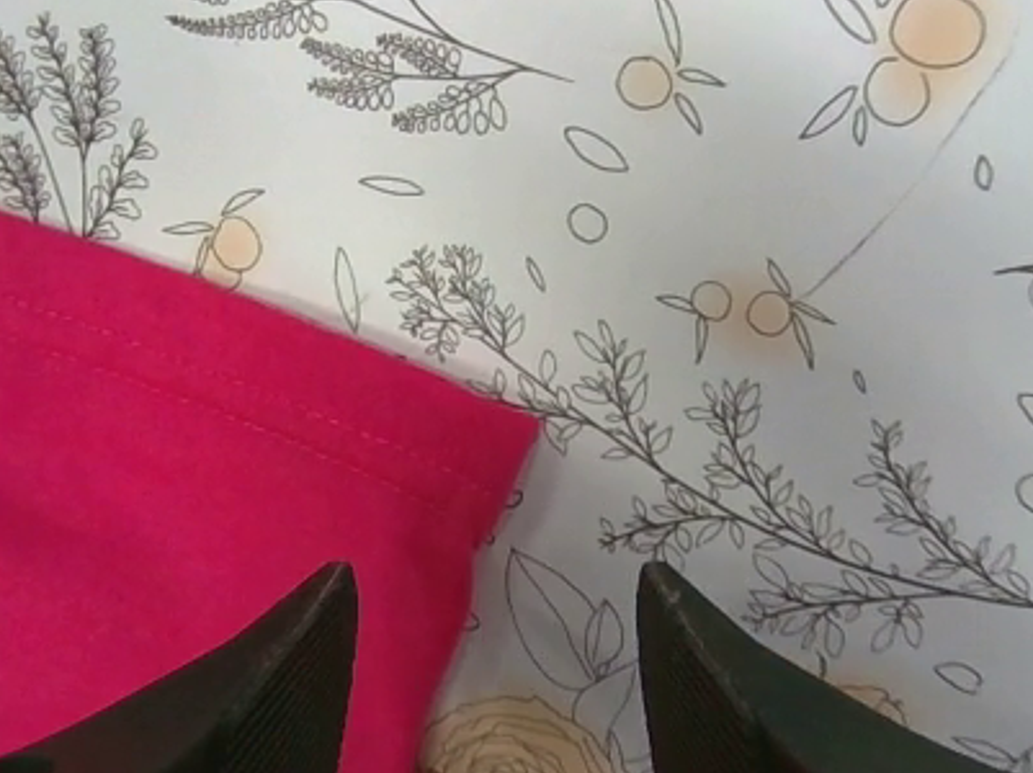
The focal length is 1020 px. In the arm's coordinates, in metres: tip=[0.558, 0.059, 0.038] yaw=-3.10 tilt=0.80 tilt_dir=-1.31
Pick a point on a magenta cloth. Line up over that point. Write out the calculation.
Magenta cloth: at (1, 467)
Going straight down, the gripper lands at: (522, 558)
Error right in the image ≈ -0.096 m
Error up in the image ≈ 0.013 m
Image right, in the arm's axes = (cos(yaw), sin(yaw)) = (cos(-3.10), sin(-3.10)) = (-0.999, -0.042)
Image up, in the arm's axes = (-sin(yaw), cos(yaw)) = (0.042, -0.999)
Move = error right · image right + error up · image up = -0.096 · (-0.999, -0.042) + 0.013 · (0.042, -0.999) = (0.096, -0.009) m
New position = tip + move = (0.558, 0.059) + (0.096, -0.009) = (0.654, 0.050) m
Distance to move = √(0.096² + (-0.009)²) = 0.096 m
Lined up before moving (within 0.02 m)? 0.096 ≥ 0.02, so no
